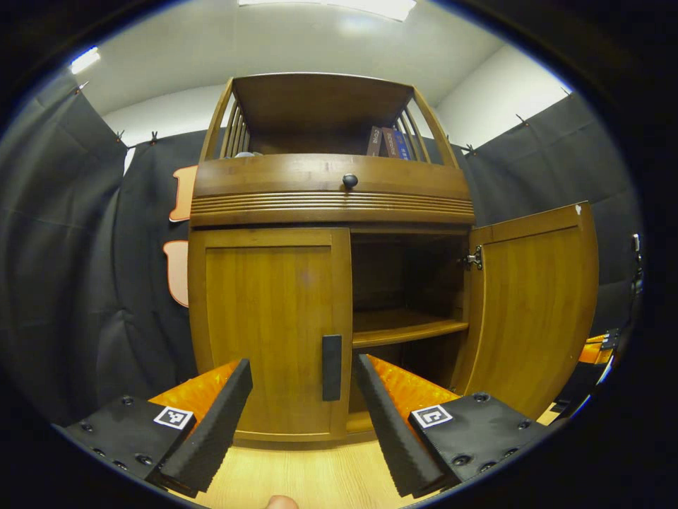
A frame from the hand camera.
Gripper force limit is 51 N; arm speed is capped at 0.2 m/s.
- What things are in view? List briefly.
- Wooden cabinet, books, dark curtains, gripper jaws, ceiling lights
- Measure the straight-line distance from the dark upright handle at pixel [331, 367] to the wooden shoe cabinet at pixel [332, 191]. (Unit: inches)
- 13.4 in
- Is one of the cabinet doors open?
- Yes, the right door is open.
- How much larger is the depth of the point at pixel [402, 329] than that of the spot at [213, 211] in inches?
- 3.5 in
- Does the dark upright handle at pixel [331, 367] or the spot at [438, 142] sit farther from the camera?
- The spot at [438, 142]
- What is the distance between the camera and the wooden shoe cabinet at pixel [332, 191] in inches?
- 14.7 in
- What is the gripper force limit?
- 51 N
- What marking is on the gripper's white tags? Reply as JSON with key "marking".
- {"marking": "black and white square marker pattern"}
